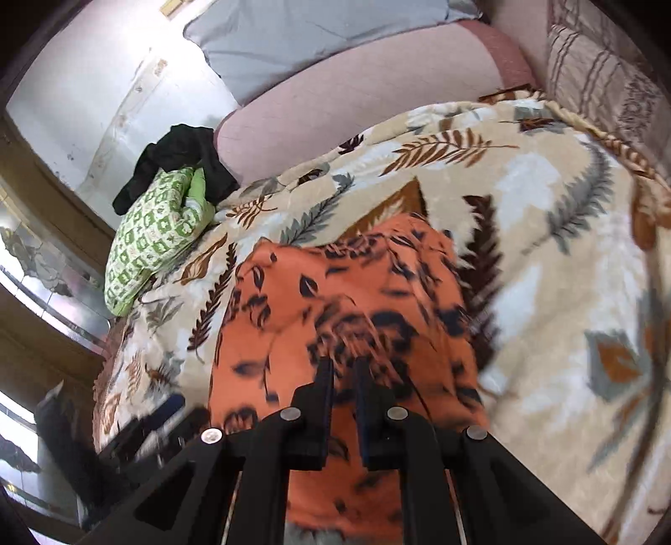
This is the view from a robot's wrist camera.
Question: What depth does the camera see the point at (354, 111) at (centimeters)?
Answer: 40.0

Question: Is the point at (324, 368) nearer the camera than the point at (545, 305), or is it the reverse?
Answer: point at (324, 368)

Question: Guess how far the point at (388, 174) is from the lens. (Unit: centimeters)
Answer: 34.7

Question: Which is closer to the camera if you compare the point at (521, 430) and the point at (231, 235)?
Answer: point at (521, 430)

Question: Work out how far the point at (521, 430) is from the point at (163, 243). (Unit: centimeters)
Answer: 69.5

